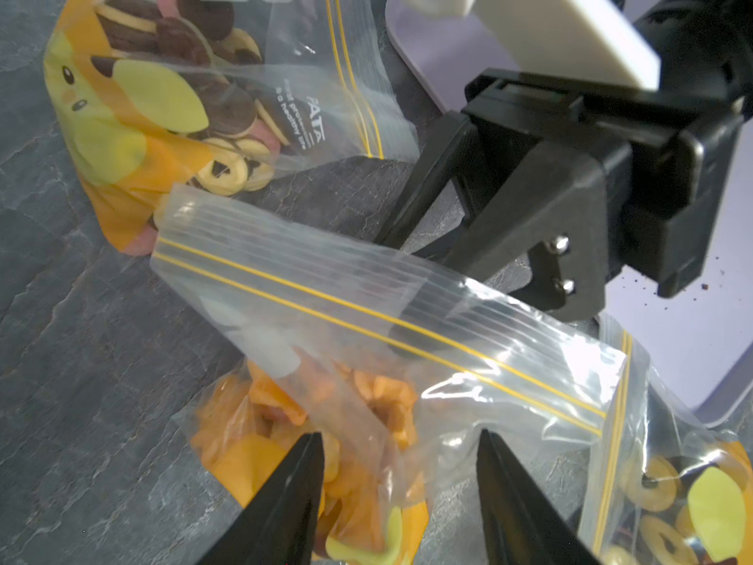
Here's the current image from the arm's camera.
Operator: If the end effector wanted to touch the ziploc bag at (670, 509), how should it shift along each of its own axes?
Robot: Right 5.8 in, then down 3.8 in, then forward 1.4 in
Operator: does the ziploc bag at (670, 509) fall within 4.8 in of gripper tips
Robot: No
